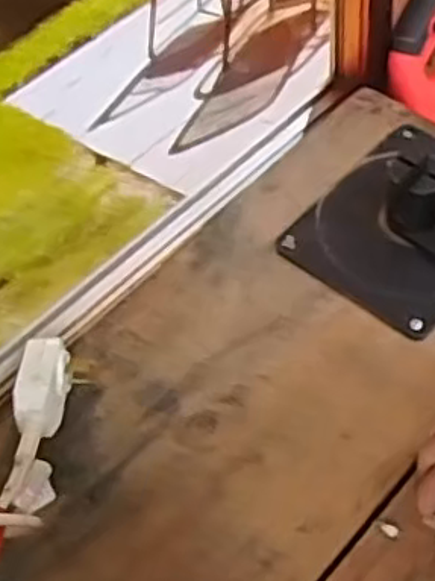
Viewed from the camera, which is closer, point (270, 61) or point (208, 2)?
point (208, 2)

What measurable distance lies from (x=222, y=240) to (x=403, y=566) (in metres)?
0.332

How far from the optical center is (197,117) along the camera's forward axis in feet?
2.339

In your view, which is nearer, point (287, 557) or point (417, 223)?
point (287, 557)

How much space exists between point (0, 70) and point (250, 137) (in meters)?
0.288

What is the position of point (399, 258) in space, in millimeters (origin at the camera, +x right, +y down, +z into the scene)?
(157, -27, 743)

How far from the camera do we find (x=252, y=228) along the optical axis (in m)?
0.790

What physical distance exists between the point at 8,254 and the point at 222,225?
223 mm

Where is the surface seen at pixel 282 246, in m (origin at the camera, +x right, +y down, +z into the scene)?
(0.057, -0.038, 0.759)

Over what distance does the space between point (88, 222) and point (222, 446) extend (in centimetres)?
20.1

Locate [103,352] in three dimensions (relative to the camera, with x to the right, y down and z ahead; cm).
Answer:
(-9.3, 5.1, 71.9)

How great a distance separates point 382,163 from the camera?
80.0 centimetres

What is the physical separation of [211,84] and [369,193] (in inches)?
7.21

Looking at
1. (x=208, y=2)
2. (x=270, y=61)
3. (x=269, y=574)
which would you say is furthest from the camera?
(x=270, y=61)

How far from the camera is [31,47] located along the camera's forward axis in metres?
0.557

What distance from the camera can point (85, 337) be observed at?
0.727 m

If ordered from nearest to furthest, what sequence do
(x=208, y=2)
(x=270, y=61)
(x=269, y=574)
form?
(x=269, y=574), (x=208, y=2), (x=270, y=61)

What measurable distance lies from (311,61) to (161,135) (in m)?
0.184

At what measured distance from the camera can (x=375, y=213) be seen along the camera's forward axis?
775mm

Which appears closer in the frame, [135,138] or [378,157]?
[135,138]

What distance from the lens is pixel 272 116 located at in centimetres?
79.1

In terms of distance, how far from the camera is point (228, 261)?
2.518 ft

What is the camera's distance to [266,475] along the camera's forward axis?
63.5cm
